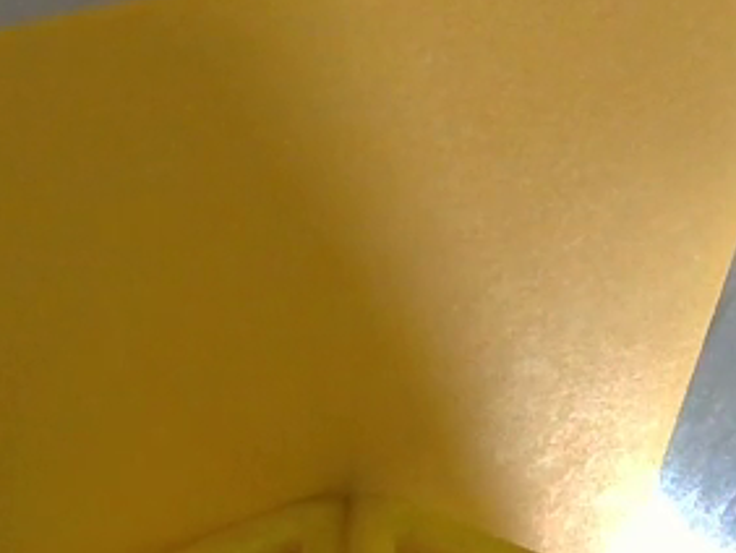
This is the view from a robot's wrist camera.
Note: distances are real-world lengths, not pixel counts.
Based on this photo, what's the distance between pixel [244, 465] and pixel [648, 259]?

4.8 centimetres.

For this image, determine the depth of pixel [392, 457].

9.5 centimetres.

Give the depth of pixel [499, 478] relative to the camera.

11.1 centimetres.

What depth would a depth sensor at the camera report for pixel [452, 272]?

8.6 centimetres.

